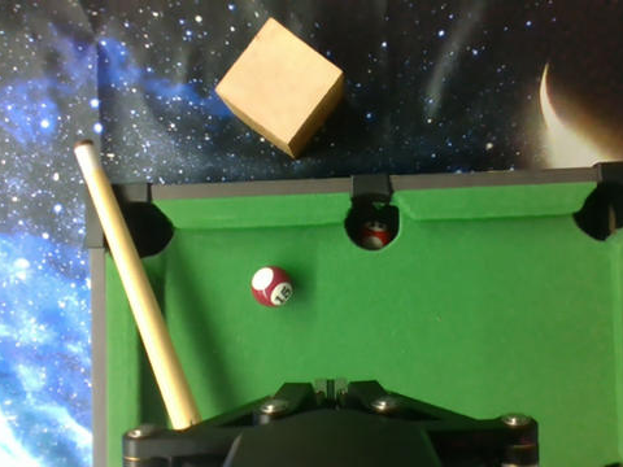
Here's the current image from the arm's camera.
* **true width of the small red-and-white pool ball near 273,280 (centimeters):** 2.3
